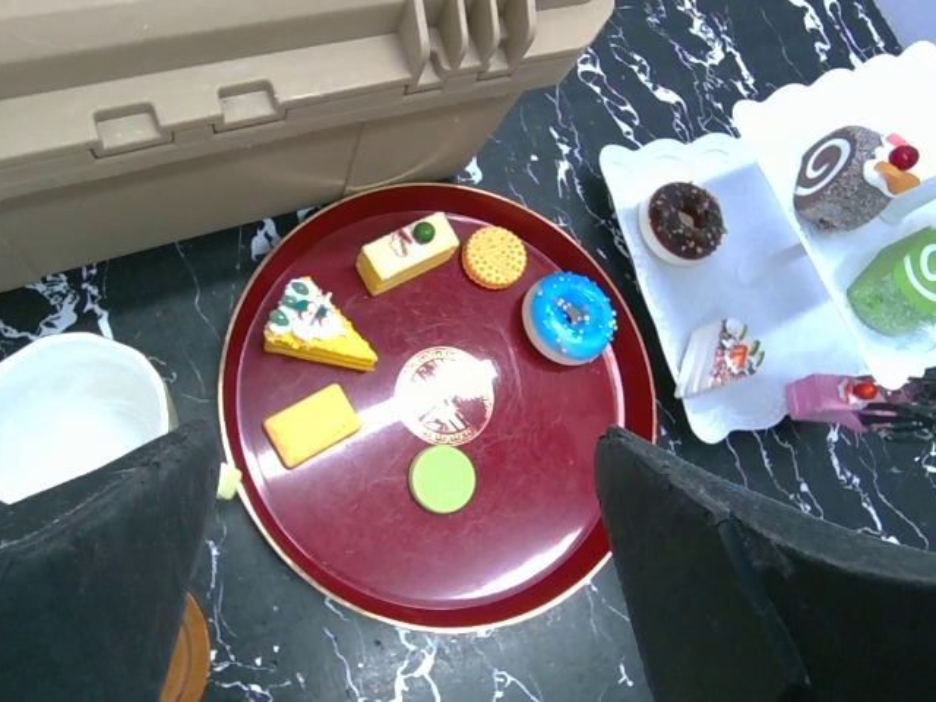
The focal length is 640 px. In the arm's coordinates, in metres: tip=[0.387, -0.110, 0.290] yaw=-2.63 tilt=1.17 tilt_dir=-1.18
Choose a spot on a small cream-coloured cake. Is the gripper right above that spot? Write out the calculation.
Small cream-coloured cake: pixel (414, 249)
Where the gripper would land: (299, 496)
Error right in the picture ≈ 0.066 m
Error up in the picture ≈ 0.160 m
Picture right, in the arm's axes = (cos(yaw), sin(yaw)) = (cos(-2.63), sin(-2.63)) = (-0.872, -0.490)
Picture up, in the arm's axes = (-sin(yaw), cos(yaw)) = (0.490, -0.872)
Move = error right · picture right + error up · picture up = 0.066 · (-0.872, -0.490) + 0.160 · (0.490, -0.872) = (0.021, -0.172) m
Target = tip + move = (0.387, -0.110) + (0.021, -0.172) = (0.408, -0.282) m
Distance to move = √(0.021² + (-0.172)²) = 0.173 m
Lined up (within 0.02 m)? 0.173 ≥ 0.02, so no
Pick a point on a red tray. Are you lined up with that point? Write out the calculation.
Red tray: pixel (470, 569)
Where the gripper would land: (299, 496)
Error right in the picture ≈ 0.113 m
Error up in the picture ≈ -0.046 m
Picture right, in the arm's axes = (cos(yaw), sin(yaw)) = (cos(-2.63), sin(-2.63)) = (-0.872, -0.490)
Picture up, in the arm's axes = (-sin(yaw), cos(yaw)) = (0.490, -0.872)
Move = error right · picture right + error up · picture up = 0.113 · (-0.872, -0.490) + (-0.046) · (0.490, -0.872) = (-0.121, -0.015) m
Target = tip + move = (0.387, -0.110) + (-0.121, -0.015) = (0.266, -0.125) m
Distance to move = √((-0.121)² + (-0.015)²) = 0.122 m
Lined up (within 0.02 m)? 0.122 ≥ 0.02, so no
